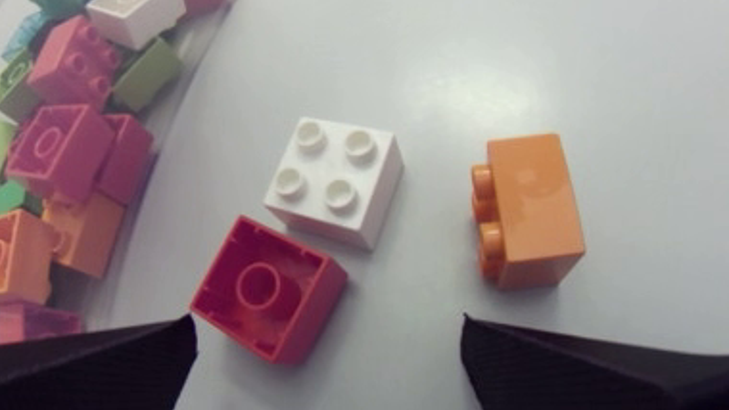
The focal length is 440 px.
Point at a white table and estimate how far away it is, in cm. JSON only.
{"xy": [653, 133], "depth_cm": 11.6}
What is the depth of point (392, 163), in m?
0.128
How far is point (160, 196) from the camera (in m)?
0.167
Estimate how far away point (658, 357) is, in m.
0.049
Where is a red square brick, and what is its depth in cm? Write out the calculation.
Location: (269, 288)
Edge pixels: (213, 263), (324, 324)
Span in the image = sqrt((324 - 213)**2 + (324 - 263)**2) = 127 px
Real span ~ 3.6 cm
Distance from the camera = focal length * real span / span in the image = 440 * 3.6 / 127 = 12.5 cm
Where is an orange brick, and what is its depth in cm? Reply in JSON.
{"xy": [528, 207], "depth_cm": 9.2}
